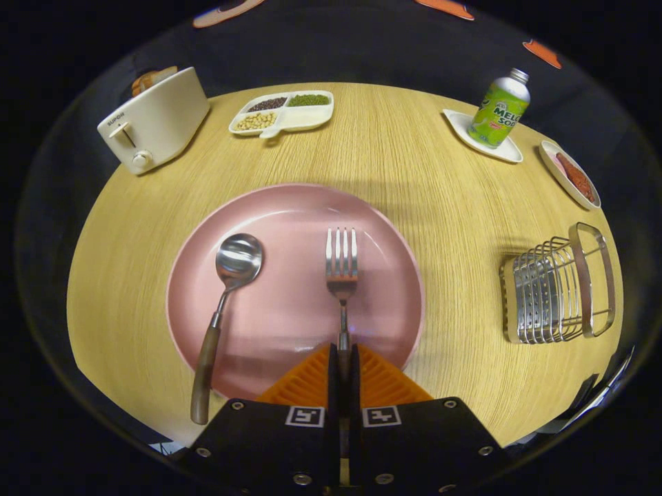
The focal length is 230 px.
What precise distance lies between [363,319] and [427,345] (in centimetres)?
6.3

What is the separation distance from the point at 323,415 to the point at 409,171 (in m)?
0.27

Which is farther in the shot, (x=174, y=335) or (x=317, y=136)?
(x=317, y=136)

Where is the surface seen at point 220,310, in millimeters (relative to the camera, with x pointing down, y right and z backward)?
(54, -87, -155)

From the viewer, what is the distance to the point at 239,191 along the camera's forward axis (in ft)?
0.76

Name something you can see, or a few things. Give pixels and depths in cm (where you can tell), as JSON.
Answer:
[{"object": "pink plate", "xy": [284, 220], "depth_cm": 20.1}, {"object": "green soda bottle", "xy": [500, 109]}, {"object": "wire cutlery holder", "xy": [556, 289]}, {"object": "white toaster", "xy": [154, 120]}, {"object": "spoon", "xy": [239, 261], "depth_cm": 17.9}, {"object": "steel fork", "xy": [341, 265], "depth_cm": 17.8}]

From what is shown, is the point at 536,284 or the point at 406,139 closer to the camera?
the point at 536,284

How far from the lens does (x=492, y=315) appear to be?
0.16m

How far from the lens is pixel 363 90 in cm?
35.4

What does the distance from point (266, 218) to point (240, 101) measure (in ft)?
1.27

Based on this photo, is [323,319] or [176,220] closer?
[323,319]

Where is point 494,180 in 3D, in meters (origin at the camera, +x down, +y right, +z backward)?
(-0.109, 0.221, -0.236)

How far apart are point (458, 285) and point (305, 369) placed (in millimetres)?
154

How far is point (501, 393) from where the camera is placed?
0.12m

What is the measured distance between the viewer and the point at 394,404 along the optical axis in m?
0.07

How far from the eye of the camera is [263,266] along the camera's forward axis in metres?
0.19

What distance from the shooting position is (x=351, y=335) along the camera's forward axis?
0.521 ft

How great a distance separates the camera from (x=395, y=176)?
0.23 m
